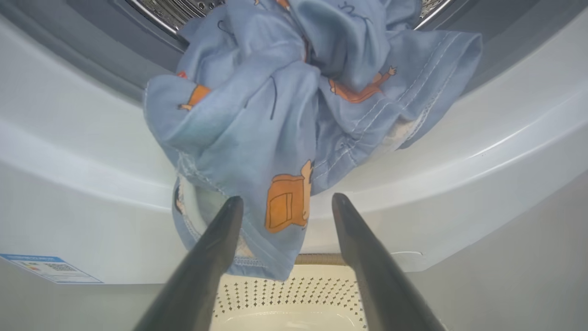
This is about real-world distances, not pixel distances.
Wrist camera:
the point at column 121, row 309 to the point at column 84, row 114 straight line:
342 mm
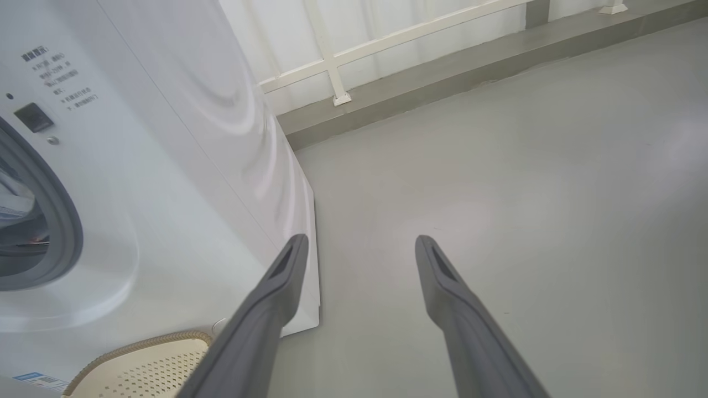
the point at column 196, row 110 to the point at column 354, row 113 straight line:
829 mm
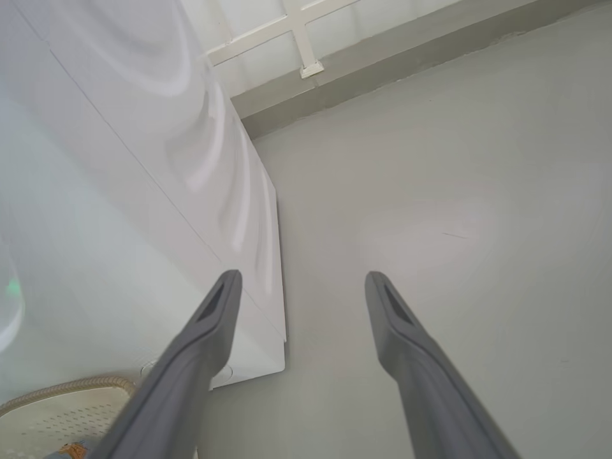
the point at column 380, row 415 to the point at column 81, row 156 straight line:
385 mm
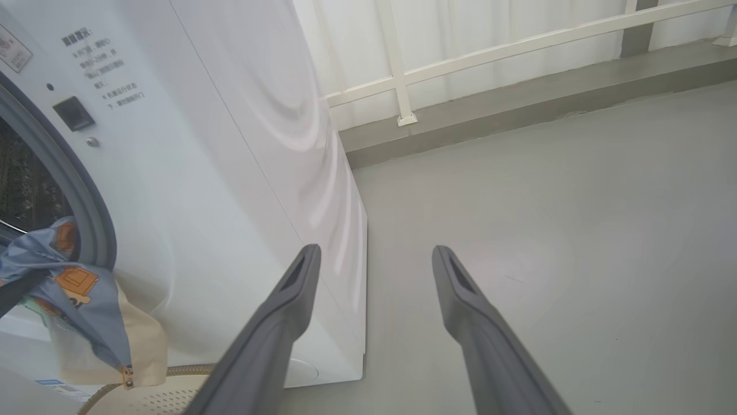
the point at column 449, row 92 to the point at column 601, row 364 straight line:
1064 mm
